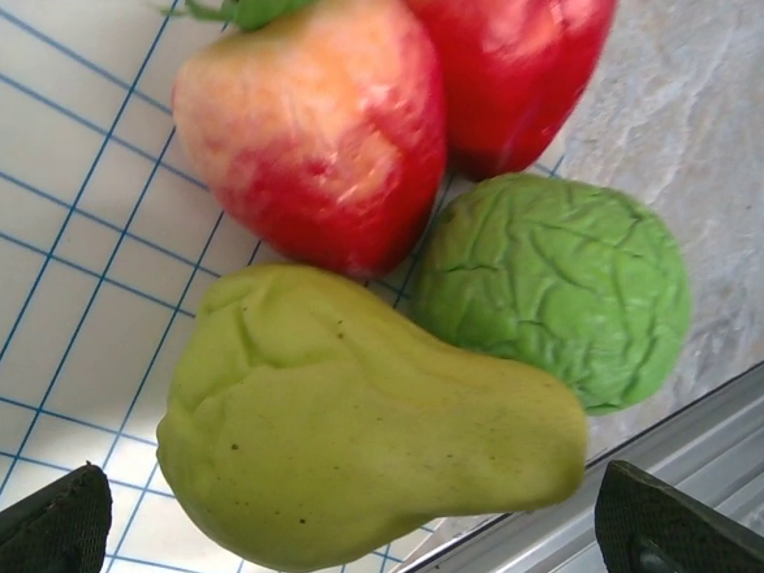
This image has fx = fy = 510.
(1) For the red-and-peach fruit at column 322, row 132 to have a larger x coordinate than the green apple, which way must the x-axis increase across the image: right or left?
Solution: Left.
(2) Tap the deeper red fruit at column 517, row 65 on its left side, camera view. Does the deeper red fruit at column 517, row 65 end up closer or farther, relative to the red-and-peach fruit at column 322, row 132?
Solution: Farther.
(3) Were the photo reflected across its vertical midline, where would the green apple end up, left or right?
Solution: Left.
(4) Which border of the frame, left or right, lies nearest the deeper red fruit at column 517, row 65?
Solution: Right.
